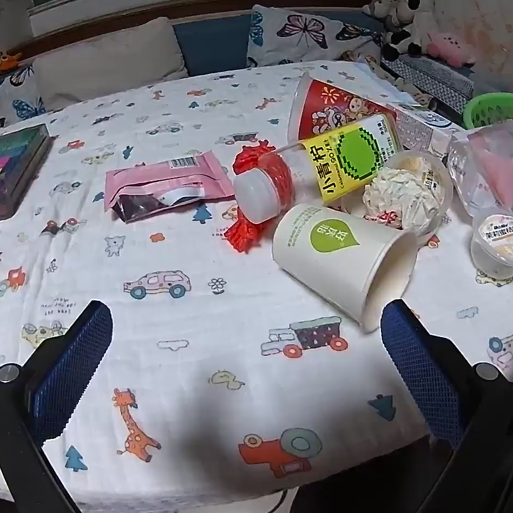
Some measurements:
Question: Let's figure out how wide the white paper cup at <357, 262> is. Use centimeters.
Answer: about 5.7 centimeters

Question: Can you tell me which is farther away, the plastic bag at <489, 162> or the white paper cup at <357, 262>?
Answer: the plastic bag

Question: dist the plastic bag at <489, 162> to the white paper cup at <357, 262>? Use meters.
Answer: about 0.186 meters

